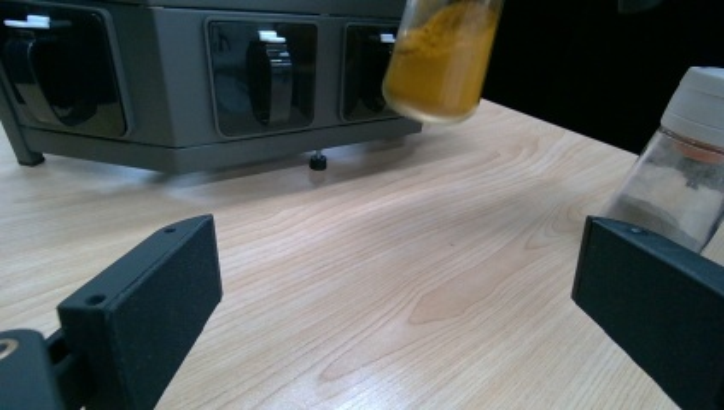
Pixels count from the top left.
1. Quick one: depth of pixel (670, 301) in millimeters? Format: JSON
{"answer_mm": 69}
2. what depth is pixel (250, 210) at
Report lengths in millimeters. Format: JSON
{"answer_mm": 282}
3. If I'm looking through this camera, how far away is pixel (649, 209) in millimeters? Format: JSON
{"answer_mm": 244}
4. Which is the closer of the two, pixel (509, 231) or pixel (308, 267)? Format: JSON
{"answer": "pixel (308, 267)"}
5. Does pixel (357, 128) or pixel (555, 318) sit farther from the camera? Format: JSON
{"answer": "pixel (357, 128)"}
6. Using depth, how far is pixel (670, 301) from pixel (357, 128) in millimeters? Format: JSON
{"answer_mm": 313}
